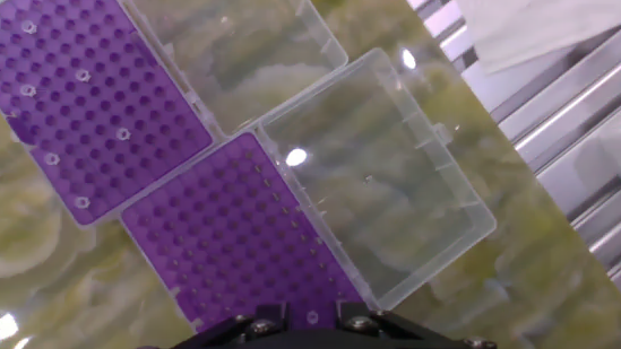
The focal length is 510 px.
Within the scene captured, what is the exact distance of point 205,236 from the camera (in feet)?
0.83

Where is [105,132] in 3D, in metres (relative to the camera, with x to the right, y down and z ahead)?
(-0.101, -0.021, 0.256)

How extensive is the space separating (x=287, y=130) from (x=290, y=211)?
0.209 feet

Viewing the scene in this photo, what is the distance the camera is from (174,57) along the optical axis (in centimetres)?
30.2

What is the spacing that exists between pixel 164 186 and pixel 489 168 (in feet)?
0.62

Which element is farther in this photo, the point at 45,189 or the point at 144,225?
the point at 45,189

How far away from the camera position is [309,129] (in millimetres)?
303

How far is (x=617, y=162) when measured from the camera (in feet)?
1.02

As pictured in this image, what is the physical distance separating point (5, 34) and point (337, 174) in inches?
7.37

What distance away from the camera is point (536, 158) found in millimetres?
310

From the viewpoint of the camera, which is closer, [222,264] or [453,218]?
[222,264]

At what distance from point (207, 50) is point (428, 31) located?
0.436 ft

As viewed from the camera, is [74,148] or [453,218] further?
[453,218]

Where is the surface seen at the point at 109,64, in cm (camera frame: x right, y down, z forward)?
(-10.0, -5.5, 25.8)

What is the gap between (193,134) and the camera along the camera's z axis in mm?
258

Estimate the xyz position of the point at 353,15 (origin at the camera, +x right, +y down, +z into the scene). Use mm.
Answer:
(26, -96, 307)

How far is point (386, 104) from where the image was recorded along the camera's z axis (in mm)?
305

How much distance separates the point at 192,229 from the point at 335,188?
0.09m

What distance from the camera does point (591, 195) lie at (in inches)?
12.24

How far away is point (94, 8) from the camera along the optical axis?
25.8cm

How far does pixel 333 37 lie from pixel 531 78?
0.407 ft
